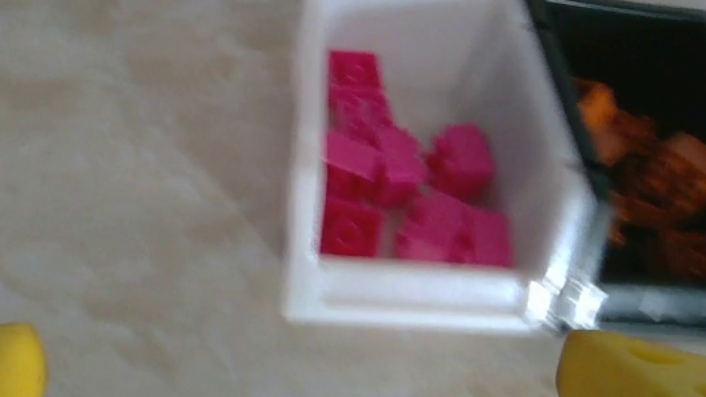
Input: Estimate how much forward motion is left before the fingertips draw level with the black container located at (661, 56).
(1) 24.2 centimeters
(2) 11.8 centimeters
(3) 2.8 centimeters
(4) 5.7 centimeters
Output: 1
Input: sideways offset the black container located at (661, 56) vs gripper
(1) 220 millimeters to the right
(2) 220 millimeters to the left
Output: 1
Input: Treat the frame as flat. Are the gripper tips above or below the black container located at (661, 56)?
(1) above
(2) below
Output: 2
